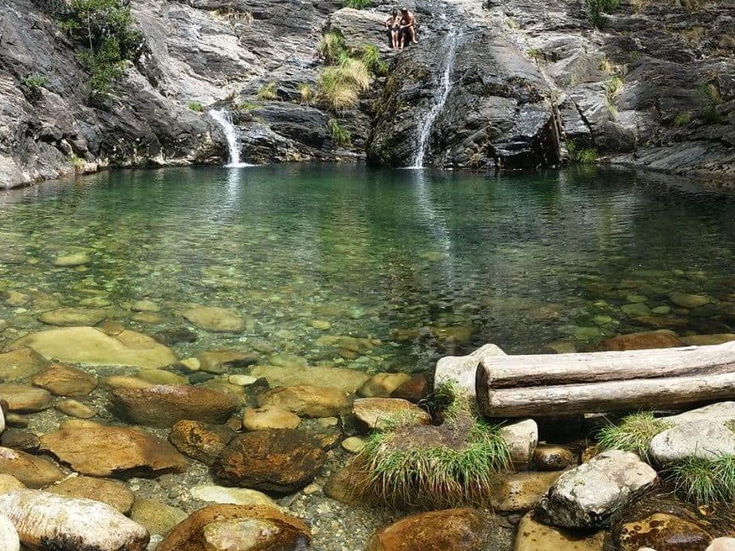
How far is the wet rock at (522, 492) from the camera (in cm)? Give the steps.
Endpoints: (492, 508), (561, 472)
Physical size ≈ 33.5 cm
Size in pixels = √((561 - 492)² + (508 - 472)²) = 78 px
Focal length ≈ 650 px
Distance from the camera = focal length × physical size / size in pixels = 650 × 33.5 / 78 = 279.2 cm
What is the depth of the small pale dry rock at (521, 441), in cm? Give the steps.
Endpoints: (518, 420), (518, 469)
Physical size ≈ 22.7 cm
Size in pixels = 469 - 420 = 49 px
Distance from the camera = focal length × physical size / size in pixels = 650 × 22.7 / 49 = 301.1 cm
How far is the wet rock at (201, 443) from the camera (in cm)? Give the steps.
Endpoints: (170, 428), (225, 448)
Physical size ≈ 29.1 cm
Size in pixels = √((225 - 170)² + (448 - 428)²) = 59 px
Distance from the camera = focal length × physical size / size in pixels = 650 × 29.1 / 59 = 320.6 cm
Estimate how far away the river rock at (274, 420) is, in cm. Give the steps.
Endpoints: (241, 420), (300, 418)
Physical size ≈ 31.5 cm
Size in pixels = √((300 - 241)² + (420 - 418)²) = 59 px
Distance from the camera = focal length × physical size / size in pixels = 650 × 31.5 / 59 = 347.0 cm
